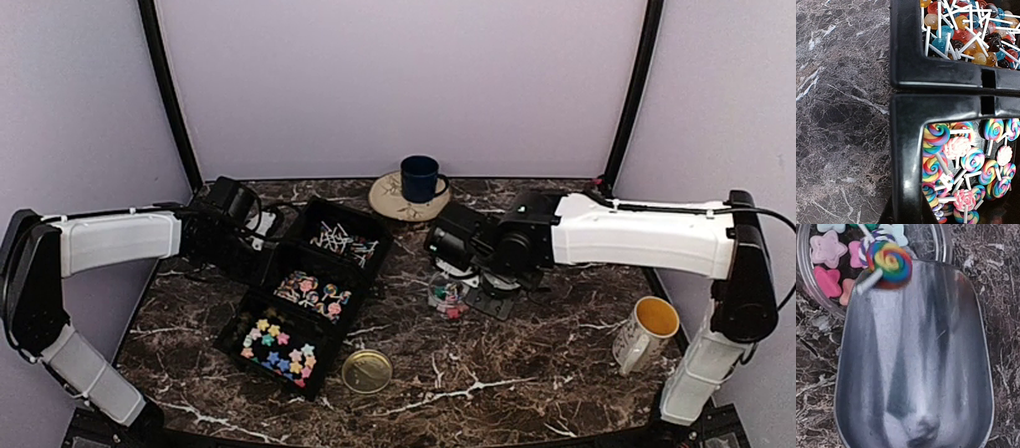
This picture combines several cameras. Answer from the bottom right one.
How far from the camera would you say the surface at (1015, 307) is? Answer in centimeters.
Looking through the camera, the surface at (1015, 307) is about 29.2 centimeters away.

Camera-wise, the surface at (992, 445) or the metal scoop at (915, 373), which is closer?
Of the two, the surface at (992, 445) and the metal scoop at (915, 373), the one nearest the camera is the metal scoop at (915, 373).

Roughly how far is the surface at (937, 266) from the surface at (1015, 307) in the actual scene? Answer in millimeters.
The 3D distance between the surface at (937, 266) and the surface at (1015, 307) comes to 184 millimeters.

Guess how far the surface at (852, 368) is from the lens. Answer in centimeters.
In camera coordinates, the surface at (852, 368) has a depth of 10.9 centimeters.

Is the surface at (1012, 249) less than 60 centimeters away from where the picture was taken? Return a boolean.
True

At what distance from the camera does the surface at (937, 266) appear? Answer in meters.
The camera sees the surface at (937, 266) at a depth of 0.137 meters.

